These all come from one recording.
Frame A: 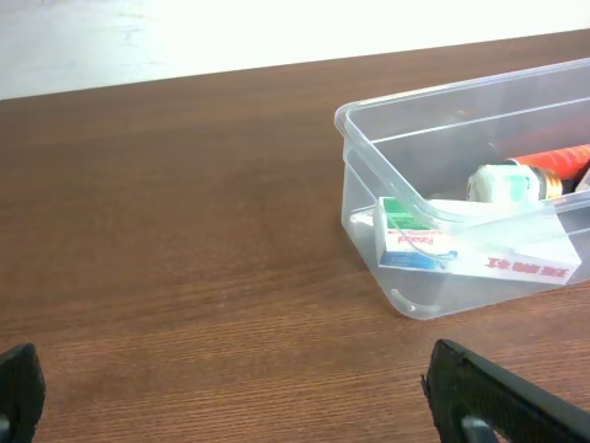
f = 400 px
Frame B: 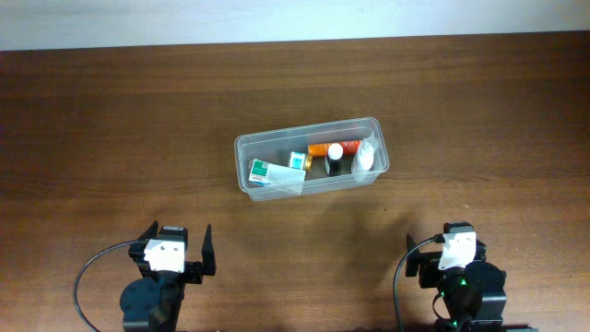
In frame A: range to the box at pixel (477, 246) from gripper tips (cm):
19.7
